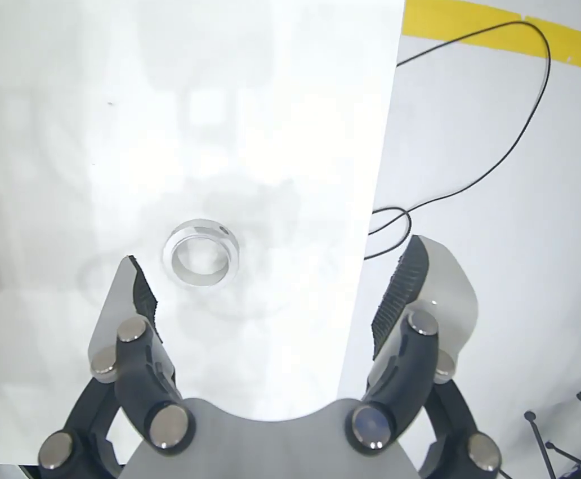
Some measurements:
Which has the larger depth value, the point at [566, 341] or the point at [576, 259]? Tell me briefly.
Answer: The point at [566, 341] lies farther out.
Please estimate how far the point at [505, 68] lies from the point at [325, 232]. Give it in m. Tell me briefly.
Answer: The distance is about 0.948 meters.
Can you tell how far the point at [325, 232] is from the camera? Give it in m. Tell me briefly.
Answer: I'd say 0.195 meters.
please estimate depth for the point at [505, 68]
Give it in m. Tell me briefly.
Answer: The depth is 0.735 meters.
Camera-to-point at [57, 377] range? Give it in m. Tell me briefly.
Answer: It's about 0.217 meters away.
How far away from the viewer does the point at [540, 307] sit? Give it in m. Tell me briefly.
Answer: The point at [540, 307] sits about 1.119 meters away.
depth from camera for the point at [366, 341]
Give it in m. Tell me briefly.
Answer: Estimated at 1.038 meters.
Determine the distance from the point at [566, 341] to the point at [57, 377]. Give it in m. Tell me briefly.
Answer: About 1.848 meters apart.
